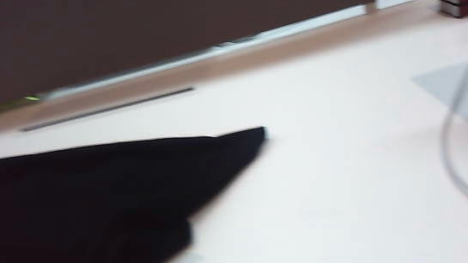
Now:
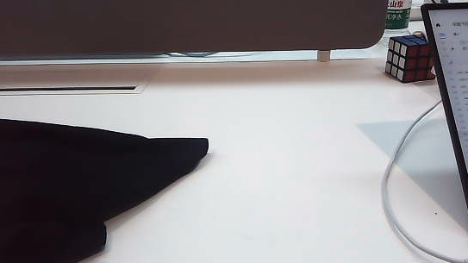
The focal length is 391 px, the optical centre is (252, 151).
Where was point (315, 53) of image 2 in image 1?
[361, 7]
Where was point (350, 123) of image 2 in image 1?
[403, 78]
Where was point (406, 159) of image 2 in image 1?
[467, 105]
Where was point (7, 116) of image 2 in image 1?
[94, 139]
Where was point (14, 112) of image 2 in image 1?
[99, 133]
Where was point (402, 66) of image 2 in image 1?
[455, 2]
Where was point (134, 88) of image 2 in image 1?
[191, 89]
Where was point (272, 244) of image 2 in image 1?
[335, 217]
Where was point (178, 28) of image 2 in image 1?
[221, 21]
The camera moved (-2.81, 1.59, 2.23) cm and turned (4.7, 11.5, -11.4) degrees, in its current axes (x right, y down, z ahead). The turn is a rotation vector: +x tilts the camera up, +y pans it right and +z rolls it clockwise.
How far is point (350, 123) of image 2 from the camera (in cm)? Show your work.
In image 1: (403, 78)
Lens distortion: small
With the camera's turn undone = (403, 78) rotated by (-4.7, -11.5, 11.4) degrees = (325, 135)
Disparity in x = 325 - 350 = -25 px
Pixels from centre = 325 - 252 = 73 px
Depth = (focal length × move right - pixels from centre × move ahead) / disparity = (391 × (-2.81) - 73 × 2.23) / (-25) = (-1098.71 - 162.79) / (-25) = -1261.5 / (-25) = 50.5 cm
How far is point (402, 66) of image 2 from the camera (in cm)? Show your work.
In image 1: (455, 2)
Lens distortion: small
With the camera's turn undone = (455, 2) rotated by (-4.7, -11.5, 11.4) degrees = (380, 79)
Disparity in x = 380 - 402 = -22 px
Pixels from centre = 380 - 252 = 128 px
Depth = (focal length × move right - pixels from centre × move ahead) / disparity = (391 × (-2.81) - 128 × 2.23) / (-22) = (-1098.71 - 285.44) / (-22) = -1384.15 / (-22) = 62.9 cm
